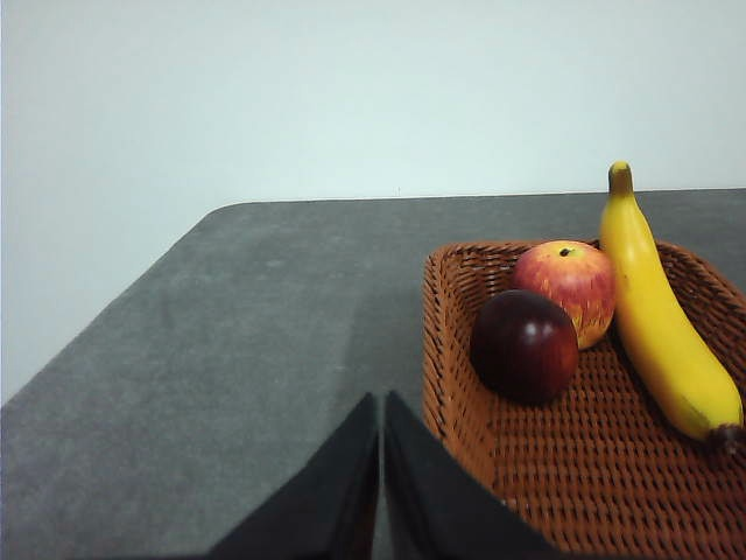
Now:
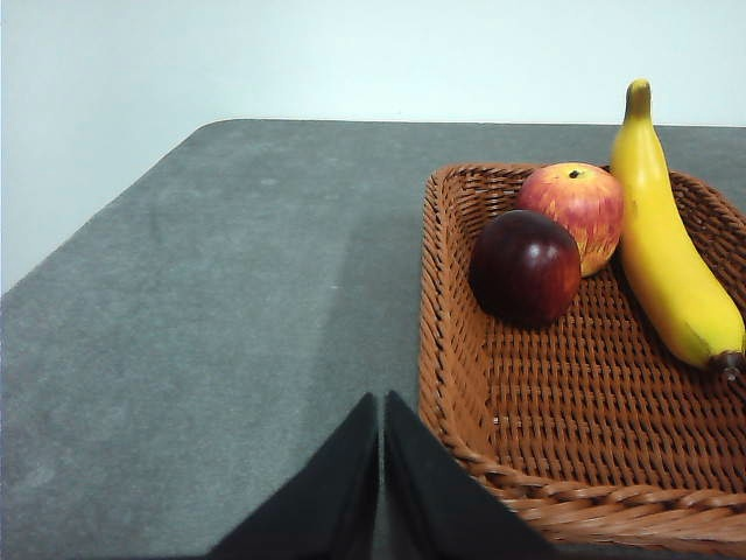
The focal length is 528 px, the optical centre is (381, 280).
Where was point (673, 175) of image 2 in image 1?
[661, 247]
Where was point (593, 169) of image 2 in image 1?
[583, 246]
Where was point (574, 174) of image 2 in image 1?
[564, 252]
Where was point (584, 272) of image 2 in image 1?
[582, 346]
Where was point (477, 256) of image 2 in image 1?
[477, 333]
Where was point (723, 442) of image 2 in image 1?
[730, 517]
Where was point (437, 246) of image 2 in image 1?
[437, 328]
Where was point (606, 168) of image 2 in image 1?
[596, 244]
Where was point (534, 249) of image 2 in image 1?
[530, 327]
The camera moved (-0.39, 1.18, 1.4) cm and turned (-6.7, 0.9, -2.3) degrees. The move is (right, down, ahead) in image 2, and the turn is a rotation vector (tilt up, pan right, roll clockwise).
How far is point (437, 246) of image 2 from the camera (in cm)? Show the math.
Match in image 1: (437, 328)
Lens distortion: small
Corrected for the turn = (437, 328) rotated by (6.7, -0.9, 2.3) degrees = (428, 268)
Shift in y = 268 − 246 = 22 px
Pixels from centre = 268 − 280 = -12 px
Depth = (focal length × move down − pixels from centre × move ahead) ÷ shift = (528 × 1.18 − (-12) × 1.4) ÷ 22 = (623.04 − (-16.8)) ÷ 22 = 639.84 ÷ 22 = 29.1 cm
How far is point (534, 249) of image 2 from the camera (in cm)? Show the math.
Match in image 1: (530, 327)
Lens distortion: small
Corrected for the turn = (530, 327) rotated by (6.7, -0.9, 2.3) degrees = (520, 271)
Shift in y = 271 − 249 = 22 px
Pixels from centre = 271 − 280 = -9 px
Depth = (focal length × move down − pixels from centre × move ahead) ÷ shift = (528 × 1.18 − (-9) × 1.4) ÷ 22 = (623.04 − (-12.6)) ÷ 22 = 635.64 ÷ 22 = 28.9 cm
